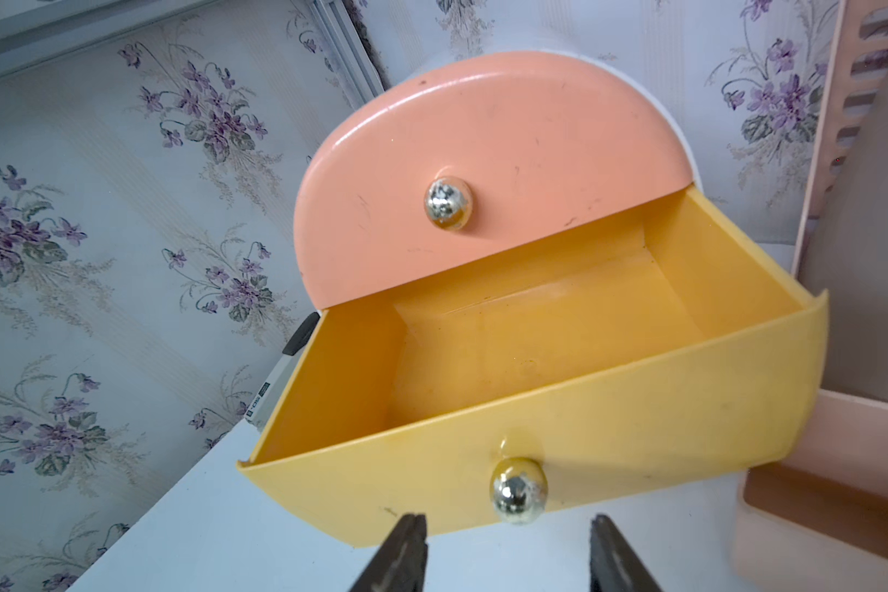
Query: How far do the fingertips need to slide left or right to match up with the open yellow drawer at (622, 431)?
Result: Right 1.8 inches.
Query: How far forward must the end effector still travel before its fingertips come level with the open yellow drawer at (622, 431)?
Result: 1.6 inches.
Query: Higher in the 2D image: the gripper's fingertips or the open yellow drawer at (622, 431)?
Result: The open yellow drawer at (622, 431).
